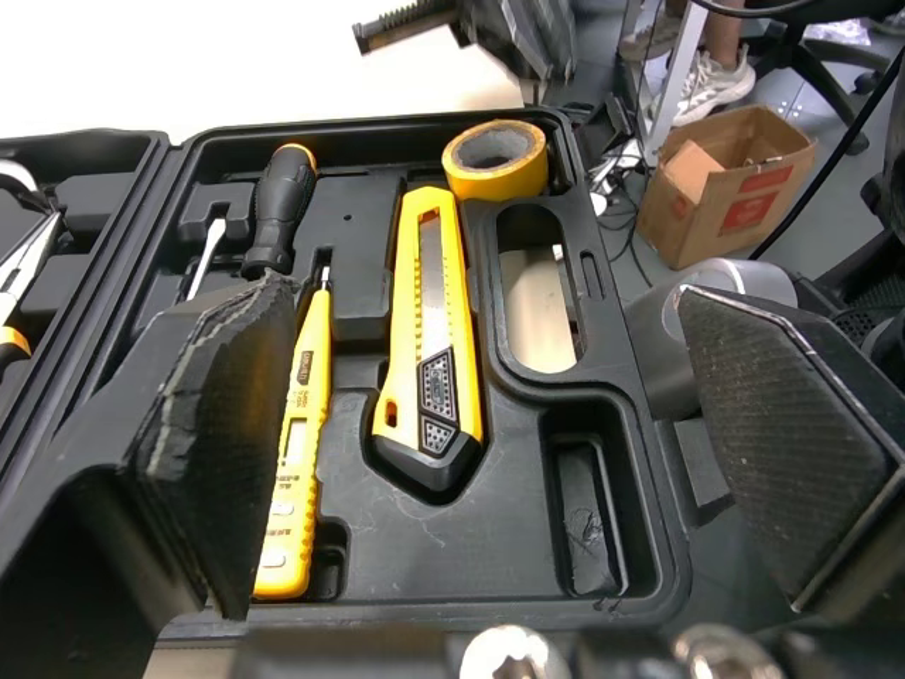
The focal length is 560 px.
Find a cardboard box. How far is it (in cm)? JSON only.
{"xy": [730, 177], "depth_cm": 119.4}
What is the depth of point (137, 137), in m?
0.26
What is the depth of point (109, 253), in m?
0.21
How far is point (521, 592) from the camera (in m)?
0.14
